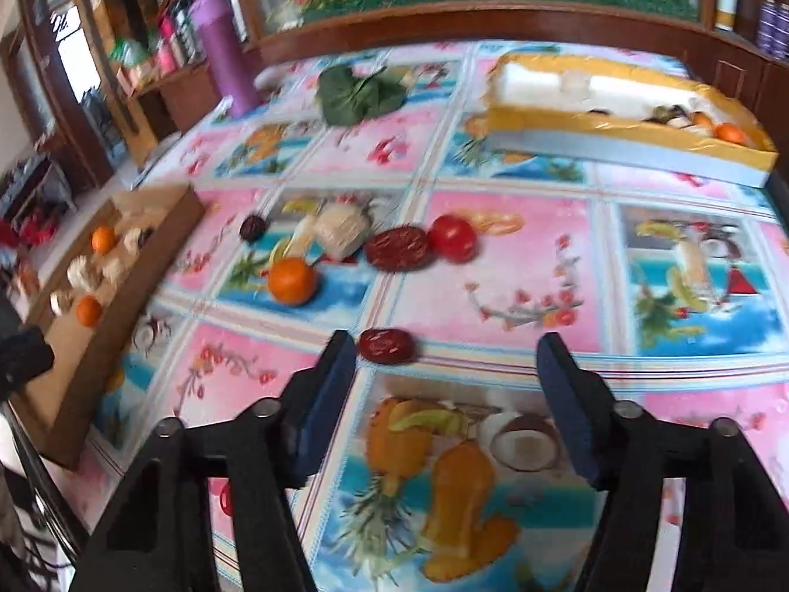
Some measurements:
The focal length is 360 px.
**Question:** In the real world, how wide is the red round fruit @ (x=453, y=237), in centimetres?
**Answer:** 3.3 cm, roughly.

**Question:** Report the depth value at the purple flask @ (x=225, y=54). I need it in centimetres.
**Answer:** 41.5 cm from the camera.

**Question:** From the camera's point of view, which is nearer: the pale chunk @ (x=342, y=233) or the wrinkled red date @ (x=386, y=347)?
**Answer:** That's the wrinkled red date.

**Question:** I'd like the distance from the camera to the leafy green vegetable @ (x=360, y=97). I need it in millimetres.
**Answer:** About 393 mm.

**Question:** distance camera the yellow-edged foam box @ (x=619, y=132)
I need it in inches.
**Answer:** Approximately 10.3 in.

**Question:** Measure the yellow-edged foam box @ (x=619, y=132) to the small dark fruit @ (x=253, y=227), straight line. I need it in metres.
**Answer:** My estimate is 0.312 m.

